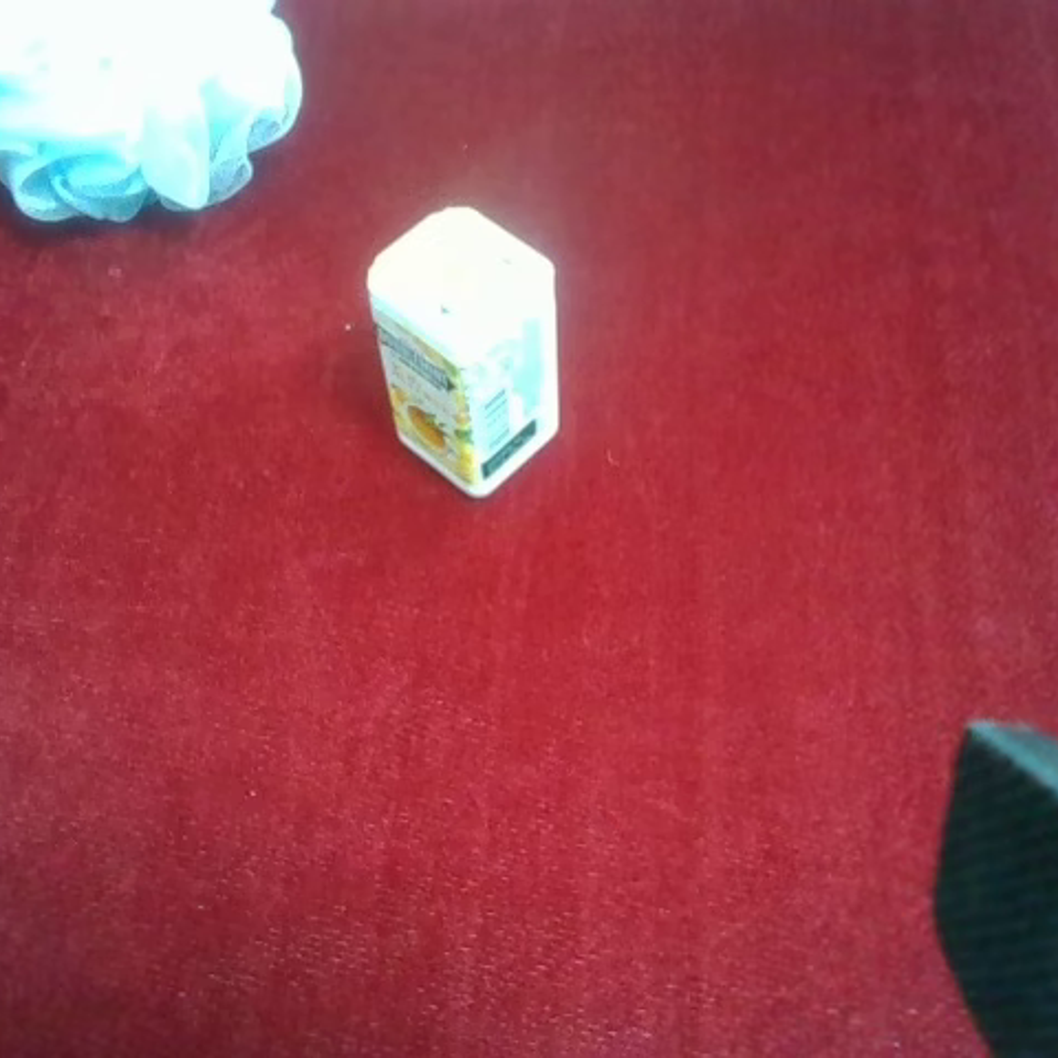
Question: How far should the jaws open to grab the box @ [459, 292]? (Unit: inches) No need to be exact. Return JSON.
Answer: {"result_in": 2}

